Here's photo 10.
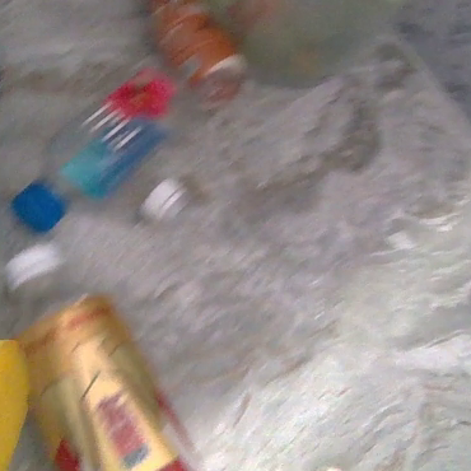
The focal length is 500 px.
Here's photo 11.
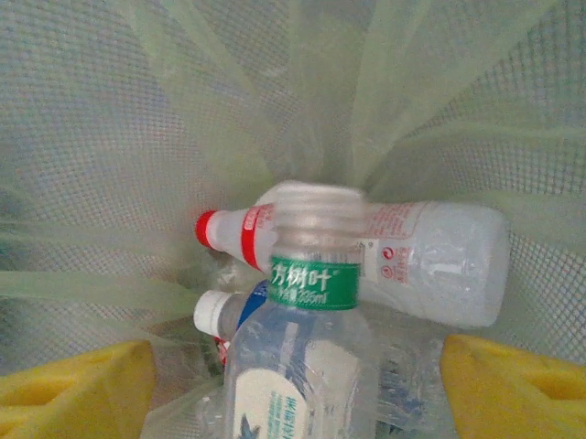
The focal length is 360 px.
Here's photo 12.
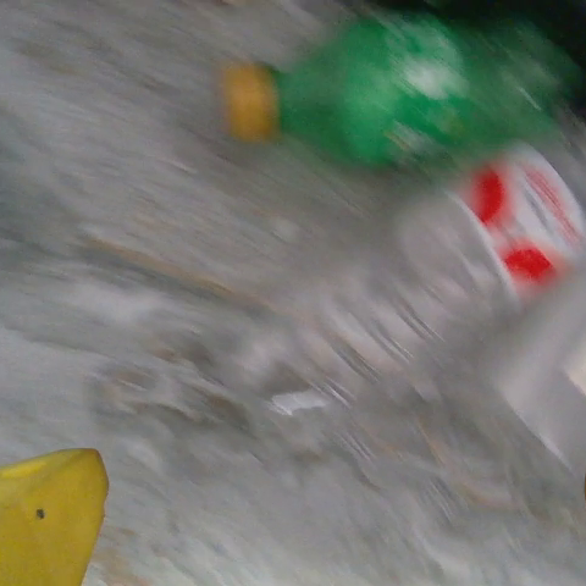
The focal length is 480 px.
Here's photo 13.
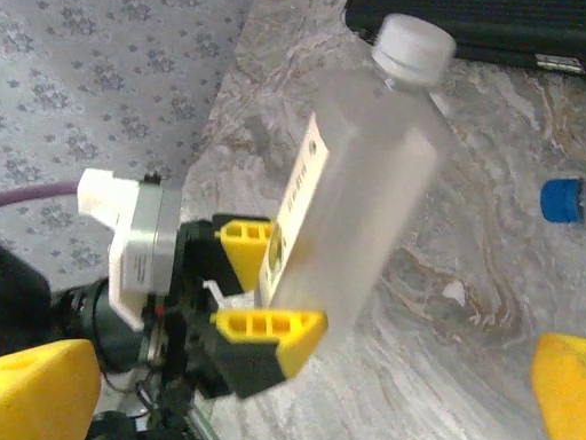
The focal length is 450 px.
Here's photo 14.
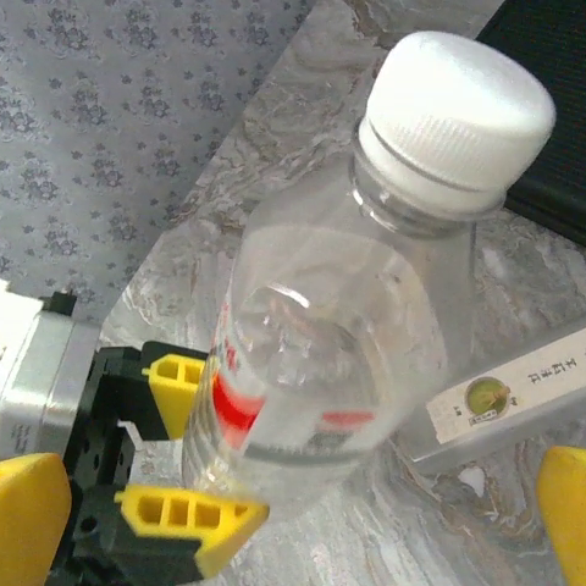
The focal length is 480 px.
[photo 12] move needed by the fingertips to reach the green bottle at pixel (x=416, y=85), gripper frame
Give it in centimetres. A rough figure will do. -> 3 centimeters right; 6 centimeters up; 14 centimeters forward.
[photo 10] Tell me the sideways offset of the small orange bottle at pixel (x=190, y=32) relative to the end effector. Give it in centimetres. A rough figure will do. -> 7 centimeters left.
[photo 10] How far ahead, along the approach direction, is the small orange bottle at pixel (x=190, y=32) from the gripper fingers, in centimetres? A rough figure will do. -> 37 centimeters.
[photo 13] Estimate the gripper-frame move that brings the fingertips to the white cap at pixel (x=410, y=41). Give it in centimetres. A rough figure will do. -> 4 centimeters right; 5 centimeters up; 12 centimeters forward.
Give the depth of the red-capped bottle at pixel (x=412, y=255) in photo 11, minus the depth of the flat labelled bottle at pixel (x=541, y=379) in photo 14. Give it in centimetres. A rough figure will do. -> -16 centimeters.
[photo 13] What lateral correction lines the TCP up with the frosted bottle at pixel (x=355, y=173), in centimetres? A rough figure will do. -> 2 centimeters right.
